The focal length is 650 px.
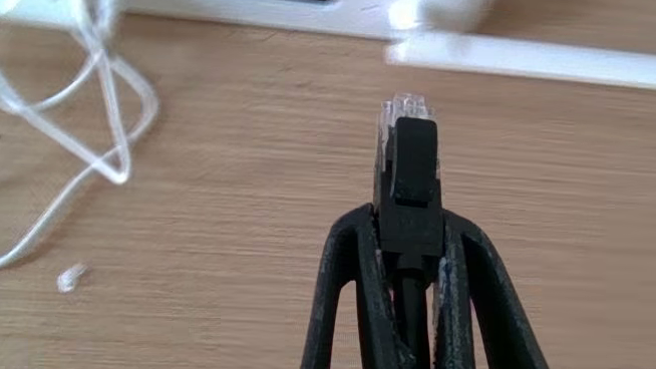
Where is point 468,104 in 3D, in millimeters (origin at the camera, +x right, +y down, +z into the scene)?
(57, -31, 264)

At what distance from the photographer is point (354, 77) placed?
26.8 cm

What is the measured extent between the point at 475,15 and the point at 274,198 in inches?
4.33

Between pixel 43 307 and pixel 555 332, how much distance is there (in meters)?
0.18

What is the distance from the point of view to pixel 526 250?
238 mm

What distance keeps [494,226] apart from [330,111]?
0.254ft

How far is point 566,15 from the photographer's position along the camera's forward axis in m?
0.29

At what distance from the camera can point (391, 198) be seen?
11.6cm

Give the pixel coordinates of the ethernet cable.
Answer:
[405, 160]

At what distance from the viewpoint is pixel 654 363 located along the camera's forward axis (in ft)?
0.73

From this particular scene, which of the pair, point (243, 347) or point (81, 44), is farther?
point (81, 44)

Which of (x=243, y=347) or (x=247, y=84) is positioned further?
(x=247, y=84)

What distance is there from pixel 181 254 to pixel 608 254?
0.16 m

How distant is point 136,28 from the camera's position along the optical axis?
27.1 centimetres

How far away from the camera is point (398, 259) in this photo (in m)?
0.11

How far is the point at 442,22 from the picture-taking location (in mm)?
266

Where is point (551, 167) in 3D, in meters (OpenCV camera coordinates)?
(0.088, -0.006, 0.255)
